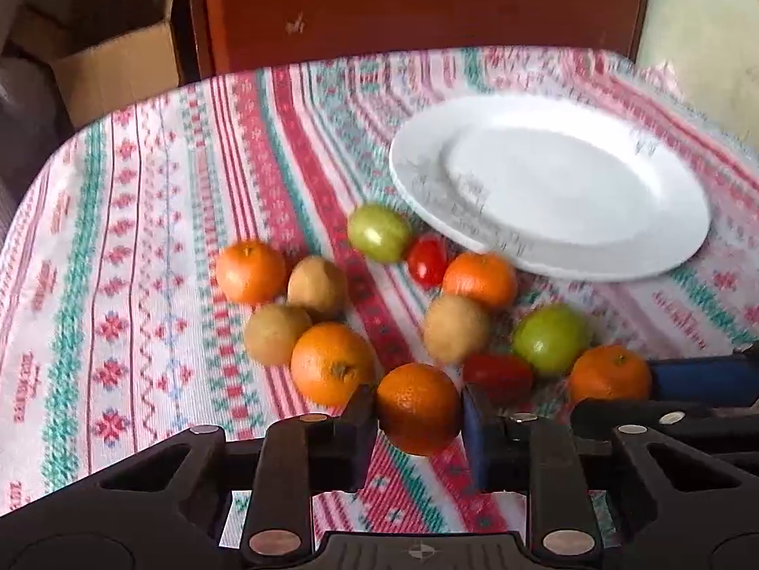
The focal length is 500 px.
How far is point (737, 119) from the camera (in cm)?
42.2
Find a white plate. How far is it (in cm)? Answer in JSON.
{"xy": [558, 186], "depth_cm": 30.7}
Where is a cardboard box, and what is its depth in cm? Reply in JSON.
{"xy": [117, 55], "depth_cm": 37.8}
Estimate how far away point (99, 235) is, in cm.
26.1
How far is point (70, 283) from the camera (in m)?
0.23
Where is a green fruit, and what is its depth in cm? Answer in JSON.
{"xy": [550, 338], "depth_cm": 19.2}
